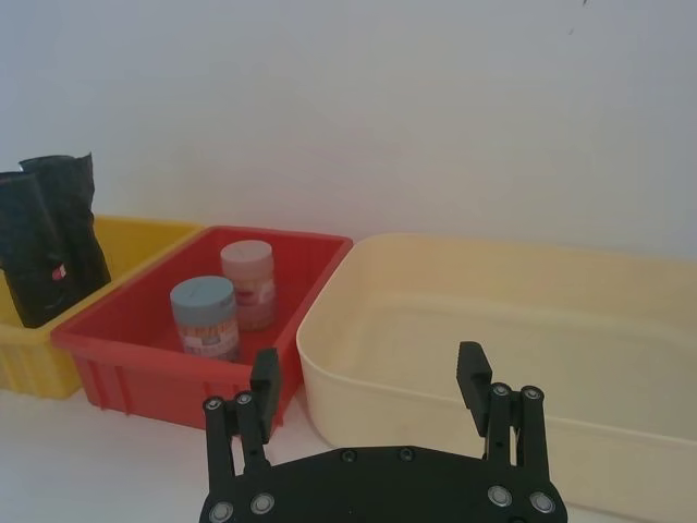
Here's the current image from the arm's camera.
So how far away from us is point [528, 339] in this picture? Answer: Roughly 41.1 centimeters.
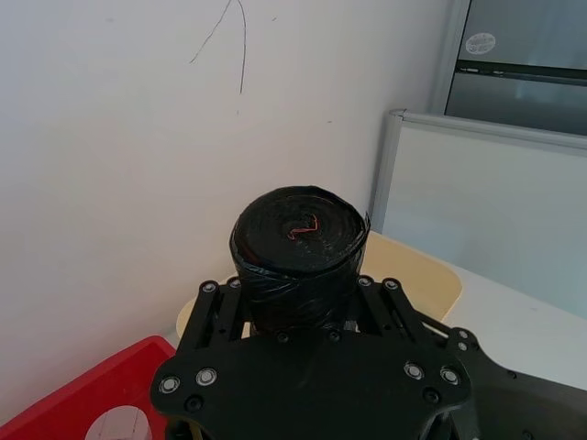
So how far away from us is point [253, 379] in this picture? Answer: Roughly 10.9 centimeters.
